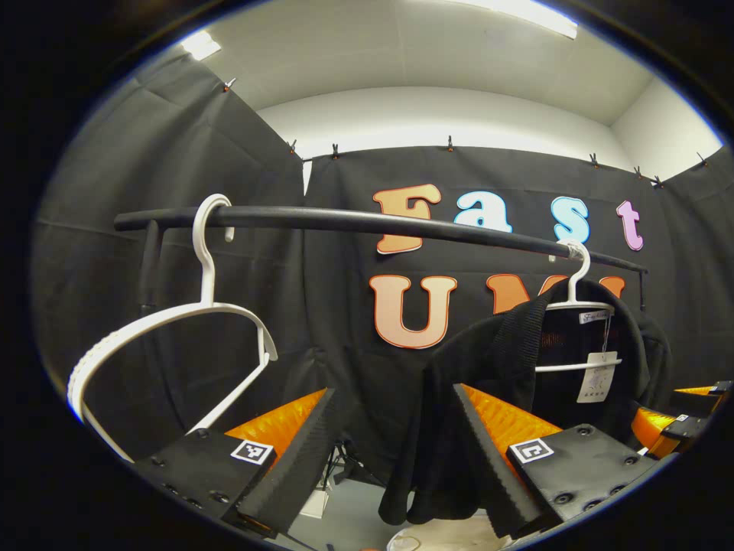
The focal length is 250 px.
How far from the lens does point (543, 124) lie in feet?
3.57

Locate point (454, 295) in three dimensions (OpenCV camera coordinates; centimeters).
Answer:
(31.0, 7.9, 82.5)

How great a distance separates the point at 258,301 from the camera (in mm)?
715

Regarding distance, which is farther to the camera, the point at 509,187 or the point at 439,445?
the point at 509,187

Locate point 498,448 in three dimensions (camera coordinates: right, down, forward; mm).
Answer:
(50, 79, 63)

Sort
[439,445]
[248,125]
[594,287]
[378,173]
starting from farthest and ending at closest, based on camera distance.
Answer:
1. [378,173]
2. [248,125]
3. [439,445]
4. [594,287]

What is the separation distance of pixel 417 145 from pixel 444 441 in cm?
138.1

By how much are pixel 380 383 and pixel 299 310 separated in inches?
18.24

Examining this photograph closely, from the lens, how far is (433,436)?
0.28 metres

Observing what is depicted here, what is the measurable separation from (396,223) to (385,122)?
1.75m

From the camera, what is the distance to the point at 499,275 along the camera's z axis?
79.2 cm

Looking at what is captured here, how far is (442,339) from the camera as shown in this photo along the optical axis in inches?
32.31

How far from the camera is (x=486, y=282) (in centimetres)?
80.3

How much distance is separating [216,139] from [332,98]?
1.78 meters

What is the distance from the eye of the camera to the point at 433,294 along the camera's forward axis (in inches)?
32.93

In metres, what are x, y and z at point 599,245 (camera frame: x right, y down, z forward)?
(0.946, -0.148, 0.657)

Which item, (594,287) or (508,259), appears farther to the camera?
(508,259)

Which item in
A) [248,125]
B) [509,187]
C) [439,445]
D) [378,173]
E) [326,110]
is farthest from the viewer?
[326,110]

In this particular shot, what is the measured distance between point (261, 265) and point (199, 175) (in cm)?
38.7

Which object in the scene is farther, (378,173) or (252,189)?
(378,173)

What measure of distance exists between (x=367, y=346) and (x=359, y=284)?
28.1 centimetres

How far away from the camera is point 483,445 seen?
6.7cm

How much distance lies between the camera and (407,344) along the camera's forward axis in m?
0.85
